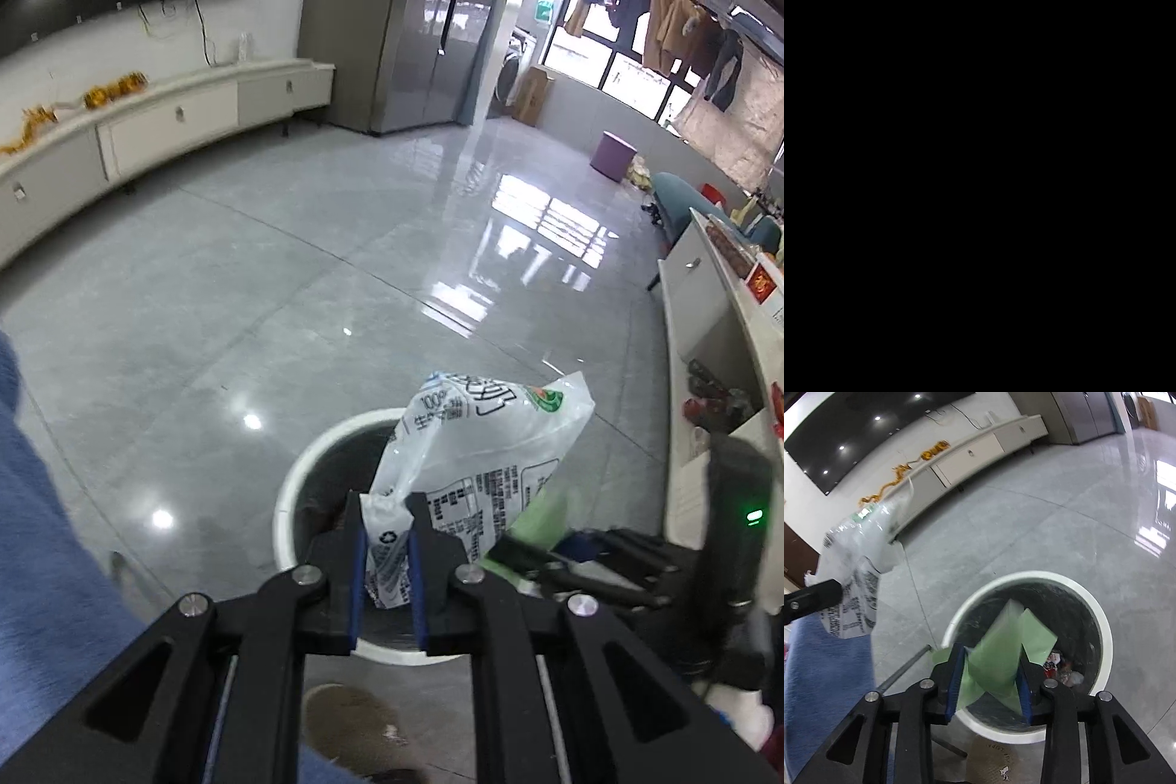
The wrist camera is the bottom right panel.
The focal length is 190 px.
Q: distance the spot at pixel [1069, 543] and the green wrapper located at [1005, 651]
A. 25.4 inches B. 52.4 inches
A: A
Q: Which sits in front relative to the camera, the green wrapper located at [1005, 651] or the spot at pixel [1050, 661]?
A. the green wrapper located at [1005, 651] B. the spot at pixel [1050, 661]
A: A
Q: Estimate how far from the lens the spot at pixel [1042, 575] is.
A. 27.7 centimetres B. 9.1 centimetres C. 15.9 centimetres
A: A
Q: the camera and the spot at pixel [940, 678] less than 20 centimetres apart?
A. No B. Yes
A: B
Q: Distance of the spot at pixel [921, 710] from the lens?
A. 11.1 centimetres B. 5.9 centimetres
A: B
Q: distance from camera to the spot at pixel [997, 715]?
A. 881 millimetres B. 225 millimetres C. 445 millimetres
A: B
